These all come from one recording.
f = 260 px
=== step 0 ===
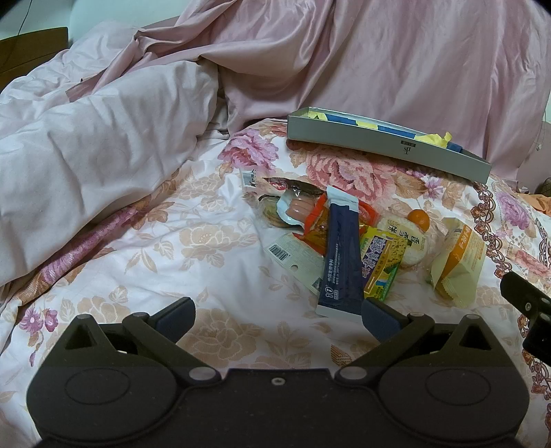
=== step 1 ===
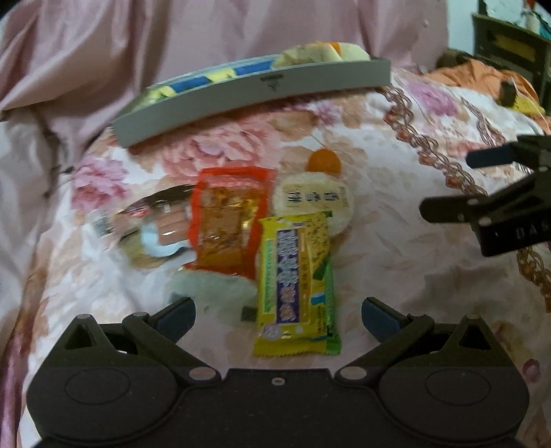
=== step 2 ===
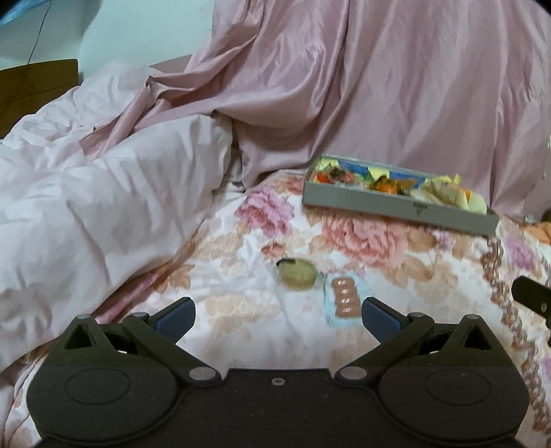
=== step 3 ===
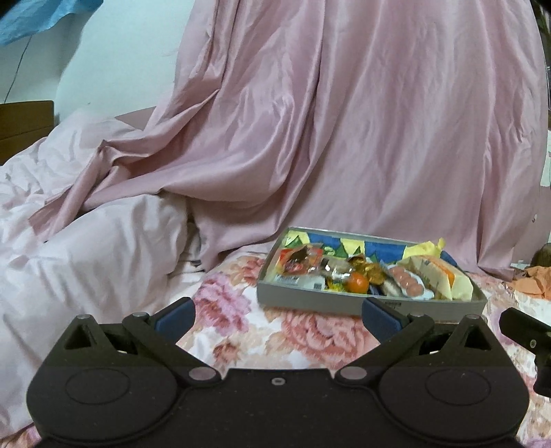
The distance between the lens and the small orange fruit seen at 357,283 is 349 millimetres.
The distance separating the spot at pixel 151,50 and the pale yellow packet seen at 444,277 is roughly 1028 millimetres.
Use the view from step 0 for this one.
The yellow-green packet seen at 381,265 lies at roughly 243 millimetres from the camera.
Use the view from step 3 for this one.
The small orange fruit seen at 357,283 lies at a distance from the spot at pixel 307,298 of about 82 millimetres.
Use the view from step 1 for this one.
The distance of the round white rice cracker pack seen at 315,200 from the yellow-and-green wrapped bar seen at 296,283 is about 80 millimetres.
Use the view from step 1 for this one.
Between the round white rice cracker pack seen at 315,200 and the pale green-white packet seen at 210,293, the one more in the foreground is the pale green-white packet.
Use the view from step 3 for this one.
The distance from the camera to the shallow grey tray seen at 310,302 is 320 millimetres.
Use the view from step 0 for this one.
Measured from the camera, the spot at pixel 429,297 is 237 millimetres away.
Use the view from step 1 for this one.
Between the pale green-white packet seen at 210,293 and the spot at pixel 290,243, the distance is 70 millimetres.
